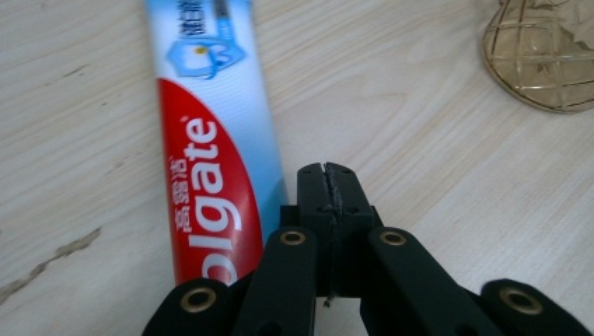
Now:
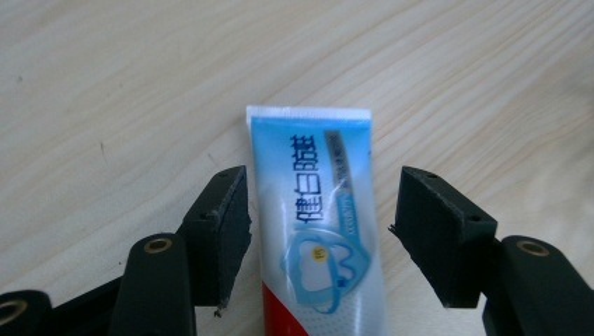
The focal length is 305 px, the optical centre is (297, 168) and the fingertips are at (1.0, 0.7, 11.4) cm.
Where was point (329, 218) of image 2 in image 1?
[209, 31]
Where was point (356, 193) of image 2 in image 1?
[234, 18]
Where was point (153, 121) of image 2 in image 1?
out of view
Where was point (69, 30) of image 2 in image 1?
out of view
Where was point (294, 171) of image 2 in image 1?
[179, 9]
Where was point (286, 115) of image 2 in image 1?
out of view
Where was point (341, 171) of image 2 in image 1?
[221, 7]
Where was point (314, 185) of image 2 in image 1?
[196, 16]
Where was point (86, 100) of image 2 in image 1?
out of view
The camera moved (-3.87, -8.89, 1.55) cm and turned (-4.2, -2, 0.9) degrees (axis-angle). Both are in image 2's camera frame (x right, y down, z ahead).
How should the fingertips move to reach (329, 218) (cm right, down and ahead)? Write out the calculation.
Match in image 1: (209, 31)
Lens distortion: small
Without the rotation = (209, 31) rotated by (4.2, 2, -0.9) degrees = (215, 6)
Parallax in y = 6 - 218 = -212 px
Pixels from centre = 6 - 168 = -162 px
Depth = (focal length × move down - pixels from centre × move ahead) / parallax = (305 × (-8.89) - (-162) × 1.55) / (-212) = (-2711.45 - (-251.1)) / (-212) = -2460.35 / (-212) = 11.6 cm
Right of the camera = (x - centre x) × depth / focal length = (329 - 297) × 11.6 / 305 = 1.2 cm
Down from the camera = (y - centre y) × depth / focal length = (218 - 168) × 11.6 / 305 = 1.9 cm
From the fingertips = (right, down, depth) - fingertips = (1.2, 1.9, 11.6) - (1.0, 0.7, 11.4) = (0.2, 1.2, 0.2) cm
Between the fingers? maybe
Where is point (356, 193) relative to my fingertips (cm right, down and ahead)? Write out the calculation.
Match in image 1: (234, 18)
Lens distortion: small
Without the rotation = (234, 18) rotated by (4.2, 2, -0.9) degrees = (240, -9)
Parallax in y = -9 - 193 = -202 px
Pixels from centre = -9 - 168 = -177 px
Depth = (focal length × move down - pixels from centre × move ahead) / parallax = (305 × (-8.89) - (-177) × 1.55) / (-202) = (-2711.45 - (-274.35)) / (-202) = -2437.1 / (-202) = 12.1 cm
Right of the camera = (x - centre x) × depth / focal length = (356 - 297) × 12.1 / 305 = 2.3 cm
Down from the camera = (y - centre y) × depth / focal length = (193 - 168) × 12.1 / 305 = 1.0 cm
From the fingertips = (right, down, depth) - fingertips = (2.3, 1.0, 12.1) - (1.0, 0.7, 11.4) = (1.3, 0.3, 0.7) cm
Between the fingers? maybe
